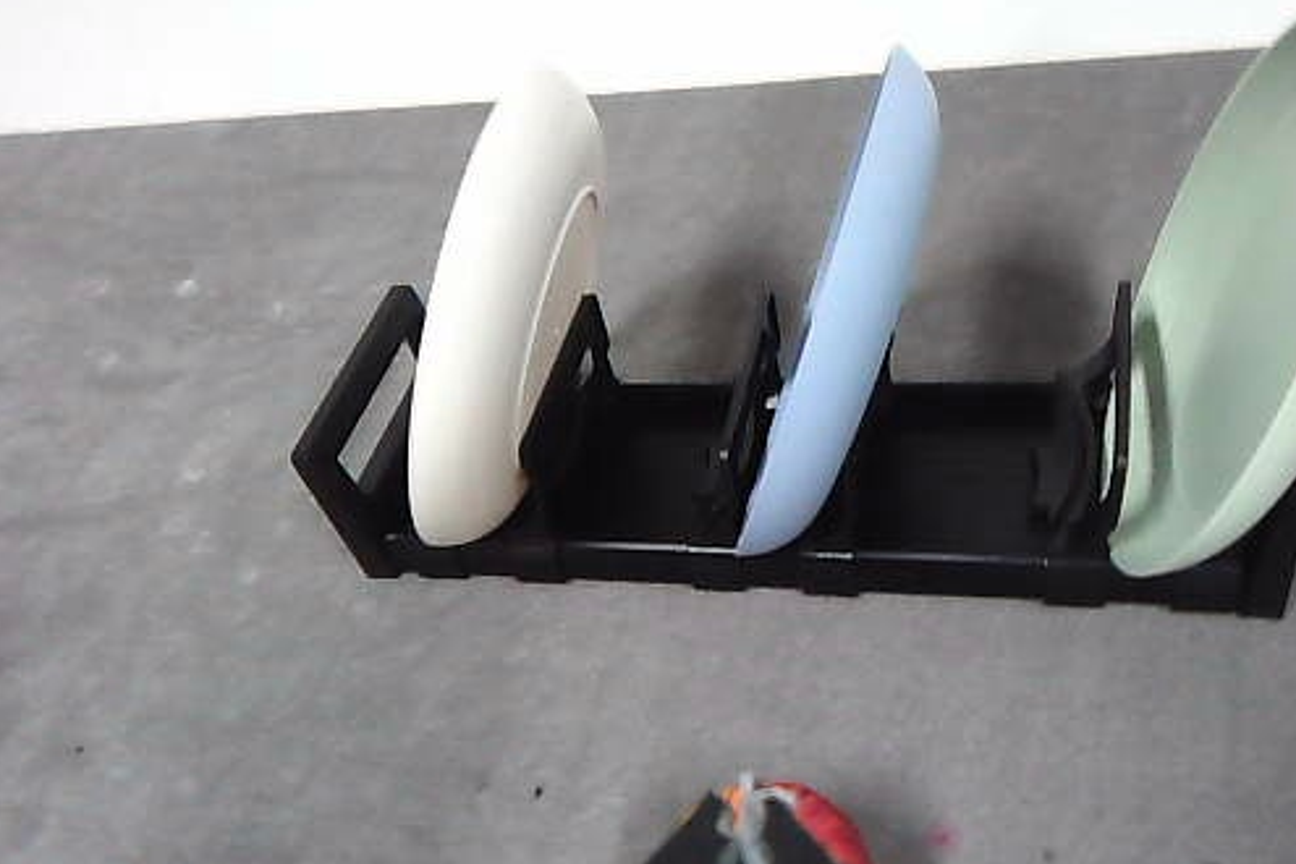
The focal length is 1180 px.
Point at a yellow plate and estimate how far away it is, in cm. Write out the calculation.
Position in the image: (506, 302)
Edge pixels: (441, 546), (569, 81)
Size in the image = sqrt((569 - 441)^2 + (546 - 81)^2) = 482 px
Real size ≈ 18.2 cm
Distance = focal length * real size / size in the image = 1180 * 18.2 / 482 = 44.6 cm
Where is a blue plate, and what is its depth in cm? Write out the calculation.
Position in the image: (839, 297)
Edge pixels: (784, 545), (924, 71)
Size in the image = sqrt((924 - 784)^2 + (545 - 71)^2) = 494 px
Real size ≈ 17.0 cm
Distance = focal length * real size / size in the image = 1180 * 17.0 / 494 = 40.6 cm
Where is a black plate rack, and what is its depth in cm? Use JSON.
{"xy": [653, 490], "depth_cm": 55.5}
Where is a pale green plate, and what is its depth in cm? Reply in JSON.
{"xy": [1263, 297], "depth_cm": 43.3}
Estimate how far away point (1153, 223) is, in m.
0.62
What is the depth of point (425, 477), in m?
0.43
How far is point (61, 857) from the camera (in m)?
0.49
